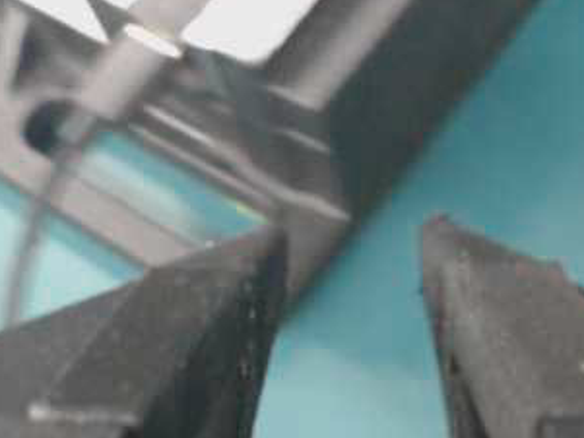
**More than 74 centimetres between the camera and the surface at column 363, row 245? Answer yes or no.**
No

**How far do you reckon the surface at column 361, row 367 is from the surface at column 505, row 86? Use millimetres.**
82 millimetres

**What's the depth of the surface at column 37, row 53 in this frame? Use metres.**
0.317 metres

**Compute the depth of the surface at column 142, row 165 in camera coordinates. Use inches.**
12.3 inches

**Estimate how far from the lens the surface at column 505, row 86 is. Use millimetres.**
313 millimetres

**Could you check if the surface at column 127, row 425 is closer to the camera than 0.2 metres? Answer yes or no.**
Yes

